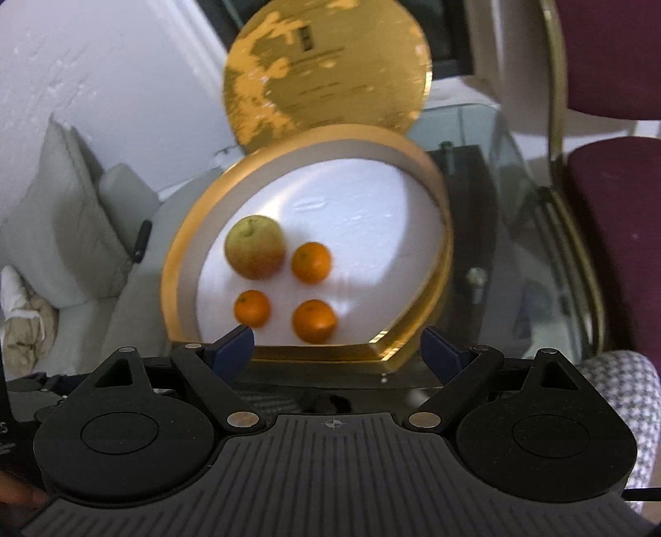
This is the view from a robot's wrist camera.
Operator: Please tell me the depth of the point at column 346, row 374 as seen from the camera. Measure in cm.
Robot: 29.3
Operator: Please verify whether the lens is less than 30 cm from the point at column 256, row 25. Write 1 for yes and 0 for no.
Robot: 0
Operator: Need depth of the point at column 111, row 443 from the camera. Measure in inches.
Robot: 1.6
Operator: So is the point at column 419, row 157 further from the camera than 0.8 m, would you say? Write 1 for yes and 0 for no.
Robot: 0
